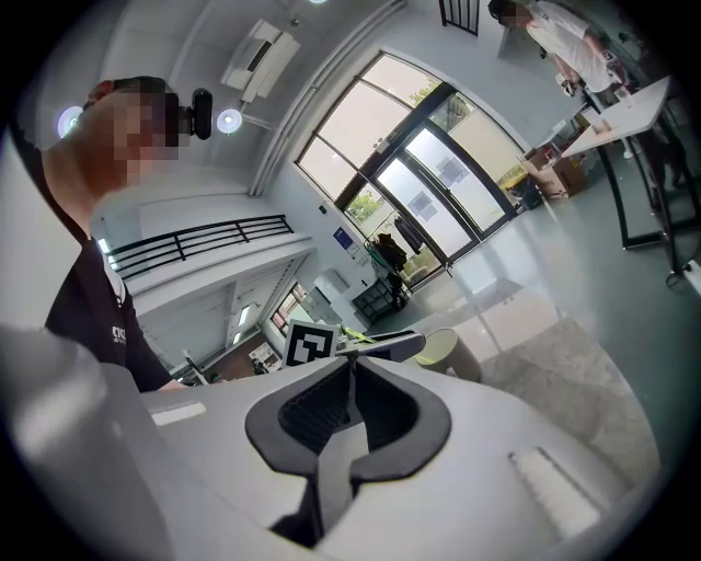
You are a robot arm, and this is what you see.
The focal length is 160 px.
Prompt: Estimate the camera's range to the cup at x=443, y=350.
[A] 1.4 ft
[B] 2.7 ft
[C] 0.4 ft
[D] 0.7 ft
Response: [D]

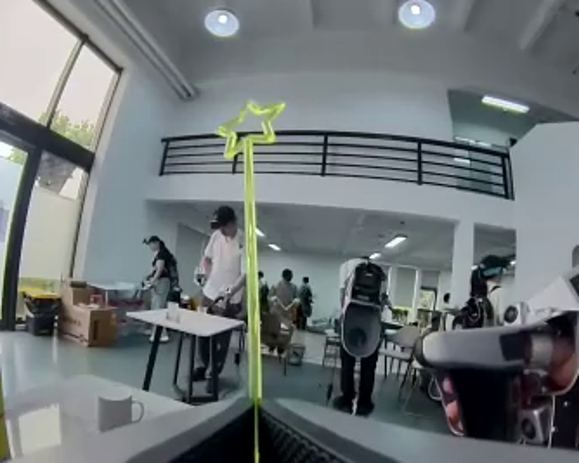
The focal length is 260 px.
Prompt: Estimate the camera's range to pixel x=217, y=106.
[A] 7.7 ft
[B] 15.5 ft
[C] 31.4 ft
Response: [B]

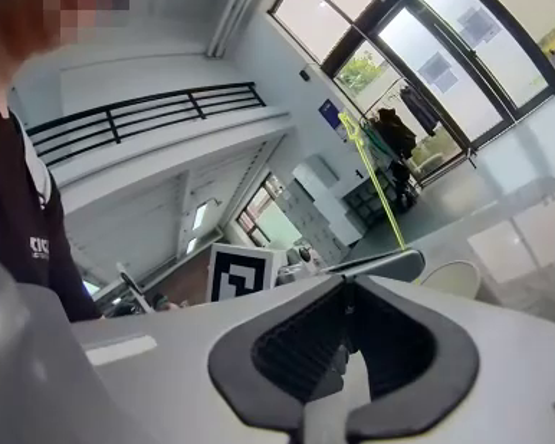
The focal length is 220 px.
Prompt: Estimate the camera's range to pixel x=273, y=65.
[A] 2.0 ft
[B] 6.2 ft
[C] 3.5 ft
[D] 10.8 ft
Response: [D]

